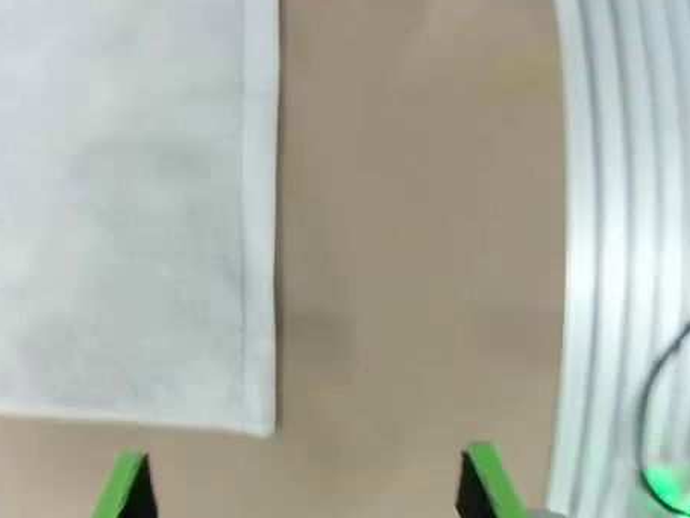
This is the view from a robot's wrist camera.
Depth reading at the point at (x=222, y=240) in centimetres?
around 28.2 centimetres
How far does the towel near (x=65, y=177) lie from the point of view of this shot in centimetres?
around 28.2 centimetres
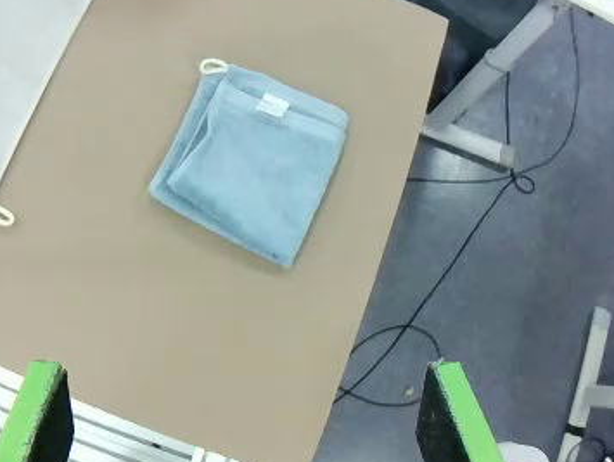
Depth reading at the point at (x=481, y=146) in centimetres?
around 171.2 centimetres
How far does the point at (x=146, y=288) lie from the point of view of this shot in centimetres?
around 66.5 centimetres
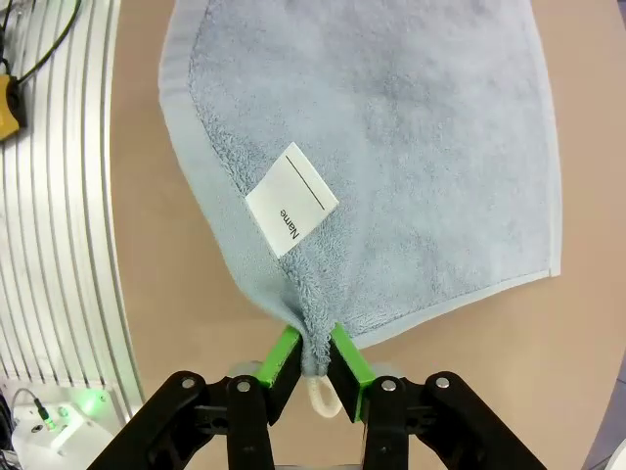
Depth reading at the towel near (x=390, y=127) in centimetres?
around 26.1 centimetres
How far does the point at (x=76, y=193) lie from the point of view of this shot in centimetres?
around 37.0 centimetres
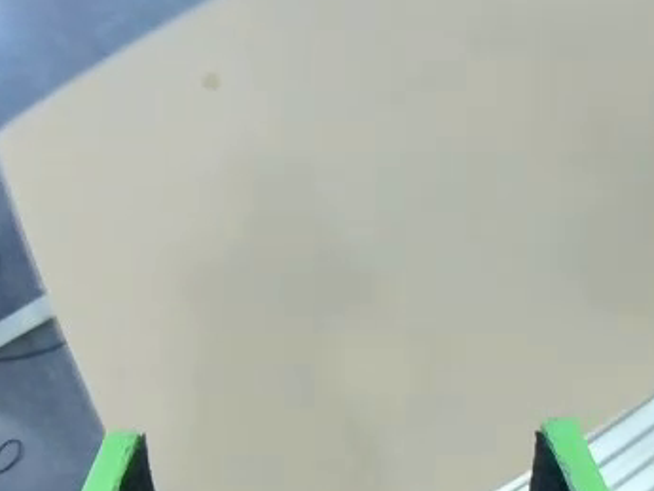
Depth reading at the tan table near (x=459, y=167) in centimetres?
around 65.8 centimetres
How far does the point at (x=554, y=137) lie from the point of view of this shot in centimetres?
around 65.4 centimetres
